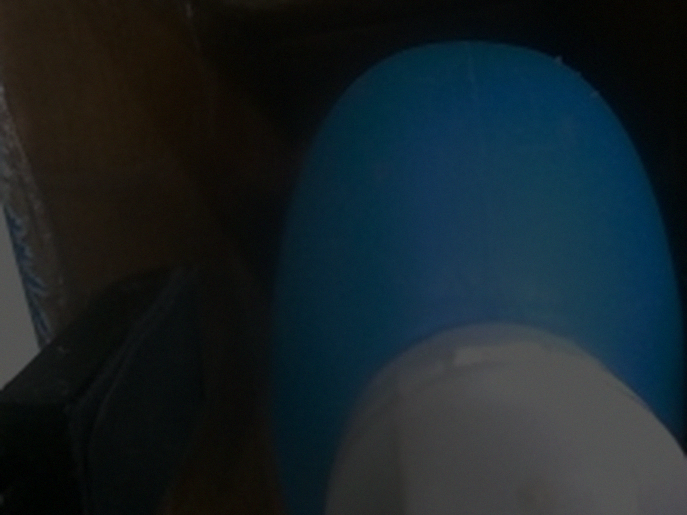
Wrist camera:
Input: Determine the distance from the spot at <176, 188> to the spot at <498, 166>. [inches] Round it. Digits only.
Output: 3
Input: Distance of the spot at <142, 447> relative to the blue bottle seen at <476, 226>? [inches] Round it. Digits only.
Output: 2
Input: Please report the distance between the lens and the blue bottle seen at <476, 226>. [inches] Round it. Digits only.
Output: 3
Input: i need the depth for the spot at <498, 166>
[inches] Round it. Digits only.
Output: 3
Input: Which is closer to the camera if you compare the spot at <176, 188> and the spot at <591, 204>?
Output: spot at <591, 204>
